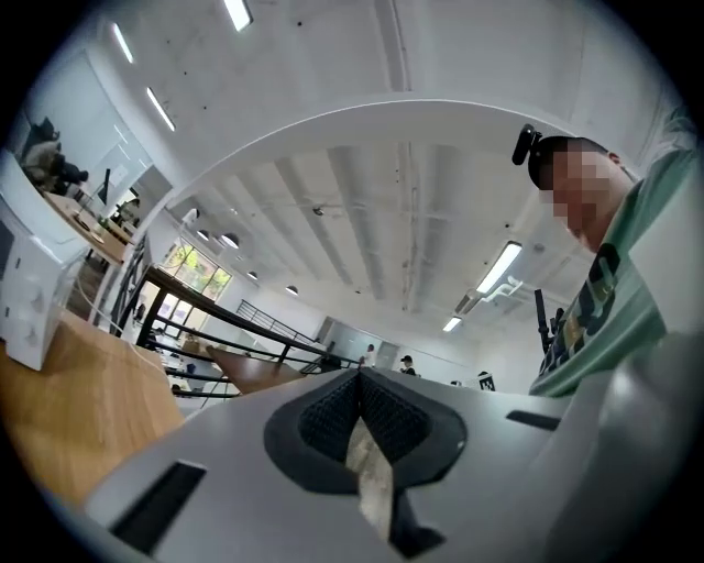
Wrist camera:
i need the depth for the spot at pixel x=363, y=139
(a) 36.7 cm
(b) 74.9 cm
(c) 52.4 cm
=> (b)
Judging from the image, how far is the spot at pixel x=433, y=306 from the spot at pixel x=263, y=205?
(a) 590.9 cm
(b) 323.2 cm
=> (a)
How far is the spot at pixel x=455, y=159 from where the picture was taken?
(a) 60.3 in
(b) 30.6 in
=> (a)
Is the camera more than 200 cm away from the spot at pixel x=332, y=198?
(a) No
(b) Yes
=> (b)
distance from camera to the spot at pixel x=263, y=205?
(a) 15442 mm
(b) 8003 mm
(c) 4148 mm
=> (c)
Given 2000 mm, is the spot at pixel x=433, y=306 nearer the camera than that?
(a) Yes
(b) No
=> (b)
